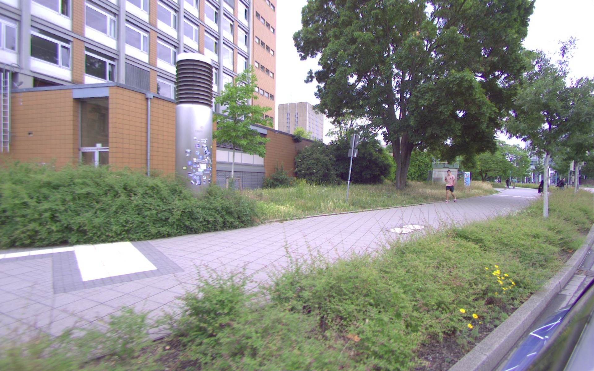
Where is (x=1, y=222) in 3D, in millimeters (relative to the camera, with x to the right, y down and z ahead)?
(-5403, 718, 5691)

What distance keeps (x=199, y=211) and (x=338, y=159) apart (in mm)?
26580

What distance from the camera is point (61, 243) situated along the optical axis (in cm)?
574

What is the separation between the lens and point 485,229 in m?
6.03

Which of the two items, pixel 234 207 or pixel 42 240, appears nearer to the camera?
pixel 42 240

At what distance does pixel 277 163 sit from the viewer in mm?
25358

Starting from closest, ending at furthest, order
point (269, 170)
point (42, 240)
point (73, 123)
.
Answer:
point (42, 240), point (73, 123), point (269, 170)

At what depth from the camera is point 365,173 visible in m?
31.7

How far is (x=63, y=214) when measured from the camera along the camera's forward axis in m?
5.82

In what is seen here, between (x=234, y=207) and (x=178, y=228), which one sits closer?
(x=178, y=228)

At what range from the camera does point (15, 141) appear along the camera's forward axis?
14913 millimetres

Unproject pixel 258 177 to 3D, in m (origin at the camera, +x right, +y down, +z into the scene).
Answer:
(-2.62, -0.32, 23.09)

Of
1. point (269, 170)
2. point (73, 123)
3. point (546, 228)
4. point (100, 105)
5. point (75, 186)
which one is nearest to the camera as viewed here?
point (75, 186)

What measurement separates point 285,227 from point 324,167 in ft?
65.7

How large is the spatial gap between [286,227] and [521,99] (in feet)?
23.6

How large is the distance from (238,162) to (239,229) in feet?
45.6

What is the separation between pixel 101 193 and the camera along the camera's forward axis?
6.59 meters

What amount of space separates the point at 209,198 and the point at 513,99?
8539mm

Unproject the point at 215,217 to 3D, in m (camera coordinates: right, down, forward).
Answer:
(-1.89, 0.84, 7.47)

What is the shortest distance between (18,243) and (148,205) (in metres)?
2.18

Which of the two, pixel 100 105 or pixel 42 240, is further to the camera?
pixel 100 105

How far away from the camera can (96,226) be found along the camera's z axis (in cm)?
589

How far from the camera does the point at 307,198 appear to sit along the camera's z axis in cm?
1300
